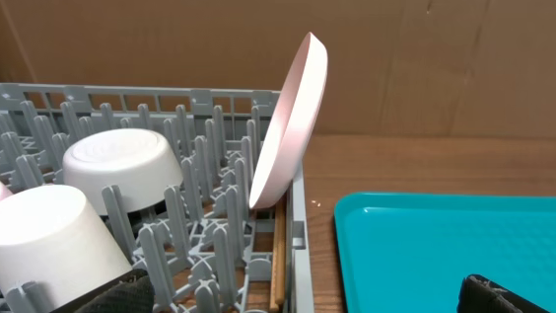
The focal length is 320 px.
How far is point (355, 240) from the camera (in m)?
0.362
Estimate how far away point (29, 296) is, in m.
0.192
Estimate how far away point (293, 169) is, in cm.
26.3
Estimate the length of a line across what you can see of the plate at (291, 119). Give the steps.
Actual size ≈ 15.2 cm
Opposite edges: (264, 208), (319, 41)
Apparent size = √((319 − 264)² + (208 − 41)²) = 176 px
